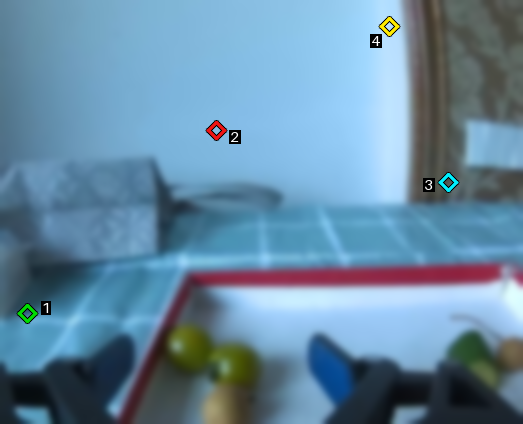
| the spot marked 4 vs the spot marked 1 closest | The spot marked 1. |
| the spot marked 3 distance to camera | 62.4 centimetres. |
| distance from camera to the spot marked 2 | 65.9 centimetres. |
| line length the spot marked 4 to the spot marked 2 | 39.2 centimetres. |
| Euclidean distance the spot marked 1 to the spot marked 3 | 70.3 centimetres. |
